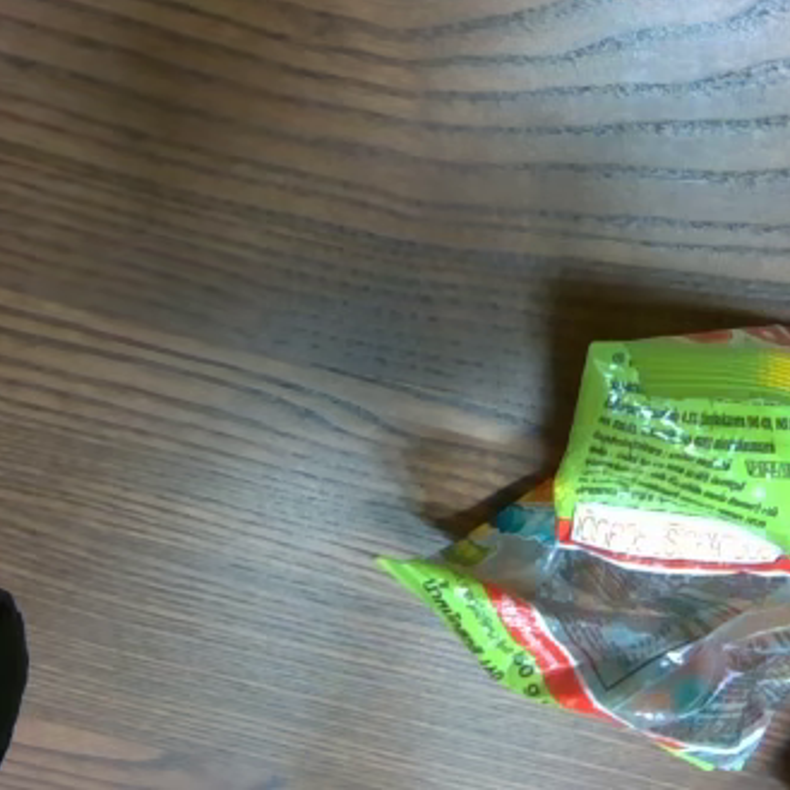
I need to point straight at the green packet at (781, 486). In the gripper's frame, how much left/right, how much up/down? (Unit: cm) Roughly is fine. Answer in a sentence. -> The sideways and vertical offset from the gripper's axis to the green packet at (781, 486) is 7 centimetres right and 2 centimetres down.
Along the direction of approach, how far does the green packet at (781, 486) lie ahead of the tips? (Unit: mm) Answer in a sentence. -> The gripper's remaining advance to be level with the green packet at (781, 486) is 62 millimetres.
